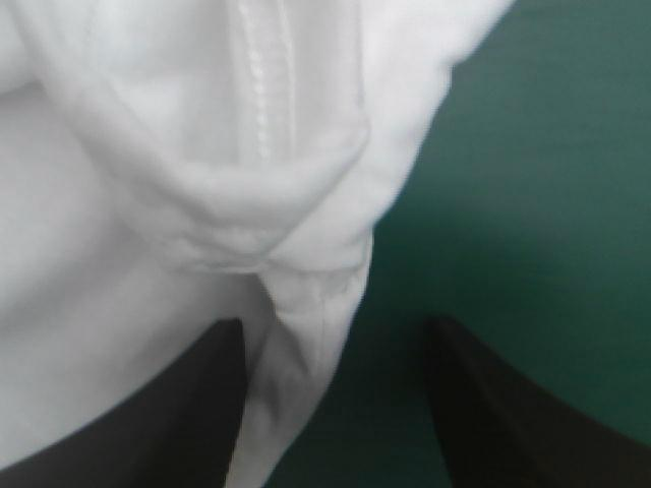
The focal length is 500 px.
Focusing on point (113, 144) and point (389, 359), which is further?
point (389, 359)

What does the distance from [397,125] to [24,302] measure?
9.1cm

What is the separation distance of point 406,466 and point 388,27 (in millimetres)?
105

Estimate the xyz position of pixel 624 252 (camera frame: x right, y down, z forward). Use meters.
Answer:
(0.067, 0.007, 0.113)

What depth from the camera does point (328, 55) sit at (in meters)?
0.094

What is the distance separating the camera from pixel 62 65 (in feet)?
0.312

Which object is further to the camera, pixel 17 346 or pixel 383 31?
pixel 17 346

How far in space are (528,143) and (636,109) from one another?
0.022m

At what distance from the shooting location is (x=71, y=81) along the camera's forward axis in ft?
0.313

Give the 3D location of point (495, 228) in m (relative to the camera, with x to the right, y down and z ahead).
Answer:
(0.038, 0.002, 0.112)

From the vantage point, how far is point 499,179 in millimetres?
109

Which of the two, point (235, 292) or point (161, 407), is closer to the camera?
point (161, 407)

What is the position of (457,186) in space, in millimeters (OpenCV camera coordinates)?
(29, -7, 110)

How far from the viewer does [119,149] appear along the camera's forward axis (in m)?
0.096

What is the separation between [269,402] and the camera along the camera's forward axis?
4.67 inches

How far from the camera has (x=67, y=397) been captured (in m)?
0.124

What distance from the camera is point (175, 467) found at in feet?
0.244

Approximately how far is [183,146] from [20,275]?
4.9 cm

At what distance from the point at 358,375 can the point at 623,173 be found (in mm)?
75

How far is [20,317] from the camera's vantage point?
0.116 metres

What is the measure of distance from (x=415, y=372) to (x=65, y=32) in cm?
10.5
